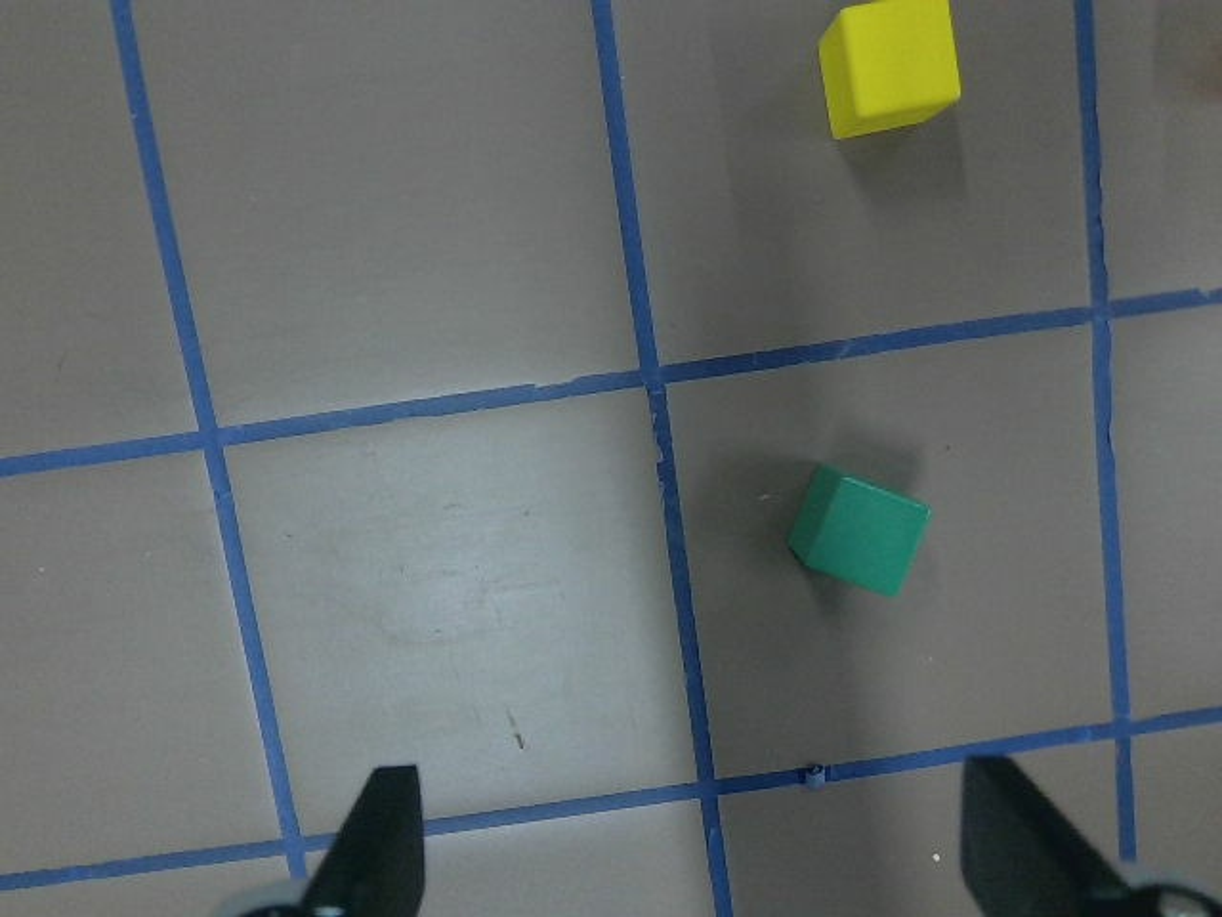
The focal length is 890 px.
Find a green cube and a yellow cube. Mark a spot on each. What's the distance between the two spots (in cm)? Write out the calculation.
Green cube: at (860, 530), depth ~ 44.3 cm
Yellow cube: at (888, 62), depth ~ 41.0 cm
Offset in the image plane ~ 21.8 cm
Depth offset = 44.3 - 41.0 = 3.3 cm
Total distance = sqrt(offset in the image plane**2 + depth offset**2) = sqrt(21.8**2 + 3.3**2) = 22.0 cm
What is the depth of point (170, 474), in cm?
48.0
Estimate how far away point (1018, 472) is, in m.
0.49
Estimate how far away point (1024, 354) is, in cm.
47.9
